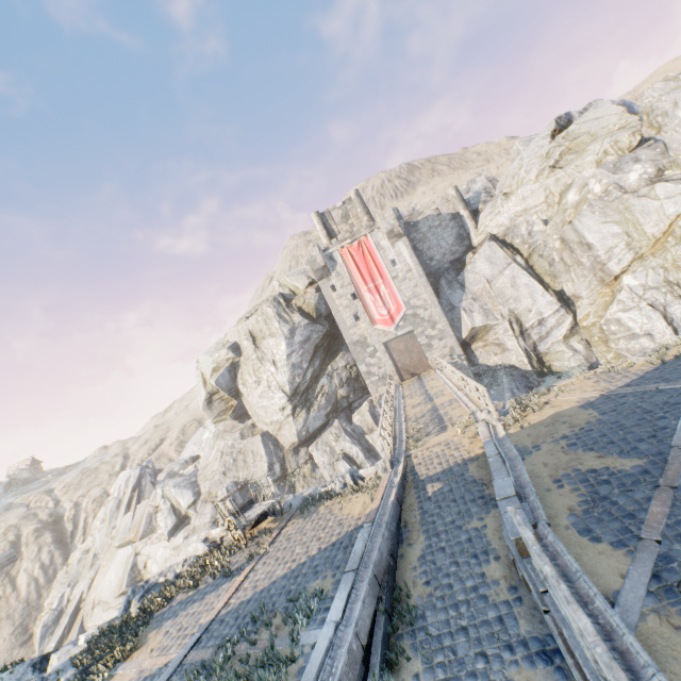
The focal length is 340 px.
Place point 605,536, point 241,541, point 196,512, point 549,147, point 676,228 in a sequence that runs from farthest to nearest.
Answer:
1. point 196,512
2. point 549,147
3. point 676,228
4. point 241,541
5. point 605,536

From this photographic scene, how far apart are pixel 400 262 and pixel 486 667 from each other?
1110 inches

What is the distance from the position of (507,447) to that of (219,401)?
34.4m

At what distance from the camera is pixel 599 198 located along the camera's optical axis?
22734 mm

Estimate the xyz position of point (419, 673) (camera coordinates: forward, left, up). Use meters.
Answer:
(6.28, -1.46, -6.13)

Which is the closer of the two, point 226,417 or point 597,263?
point 597,263

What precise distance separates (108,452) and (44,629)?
44457 mm

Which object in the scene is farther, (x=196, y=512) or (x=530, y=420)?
(x=196, y=512)

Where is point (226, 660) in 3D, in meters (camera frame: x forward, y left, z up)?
(6.93, 2.33, -6.51)

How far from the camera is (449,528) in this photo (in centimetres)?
905

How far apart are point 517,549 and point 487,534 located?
274 centimetres

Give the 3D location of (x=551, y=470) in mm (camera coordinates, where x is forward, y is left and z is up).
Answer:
(8195, -5084, -3137)

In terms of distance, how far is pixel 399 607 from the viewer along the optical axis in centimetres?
755

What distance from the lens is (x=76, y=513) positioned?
44.2 m

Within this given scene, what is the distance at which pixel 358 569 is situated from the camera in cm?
775

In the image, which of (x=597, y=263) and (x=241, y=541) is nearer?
(x=241, y=541)

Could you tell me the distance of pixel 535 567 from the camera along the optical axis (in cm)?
552

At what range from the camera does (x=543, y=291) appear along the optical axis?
87.1 ft

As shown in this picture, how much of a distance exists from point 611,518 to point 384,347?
2562 centimetres

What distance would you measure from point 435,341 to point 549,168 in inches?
647

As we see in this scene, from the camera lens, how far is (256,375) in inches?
1362

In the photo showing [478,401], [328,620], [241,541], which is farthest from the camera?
[478,401]

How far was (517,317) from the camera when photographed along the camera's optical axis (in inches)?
1097
